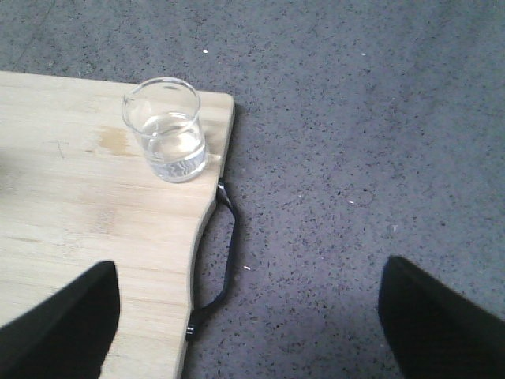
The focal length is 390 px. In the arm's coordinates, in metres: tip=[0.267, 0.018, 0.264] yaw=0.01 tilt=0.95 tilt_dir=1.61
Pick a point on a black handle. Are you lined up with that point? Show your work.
Black handle: at (232, 257)
Where the gripper would land if lowered vertically: (268, 364)
Offset right in the image: about -0.021 m
Offset up in the image: about 0.065 m
Image right, in the arm's axes = (cos(yaw), sin(yaw)) = (cos(0.01), sin(0.01)) = (1.000, 0.010)
Image up, in the arm's axes = (-sin(yaw), cos(yaw)) = (-0.010, 1.000)
Move = offset right * image right + offset up * image up = -0.021 * (1.000, 0.010) + 0.065 * (-0.010, 1.000) = (-0.022, 0.065) m
New position = tip + move = (0.267, 0.018) + (-0.022, 0.065) = (0.245, 0.083) m
Length of the move = sqrt((-0.022)^2 + 0.065^2) = 0.069 m
Lined up (within 0.02 m)? 0.069 >= 0.02, so no
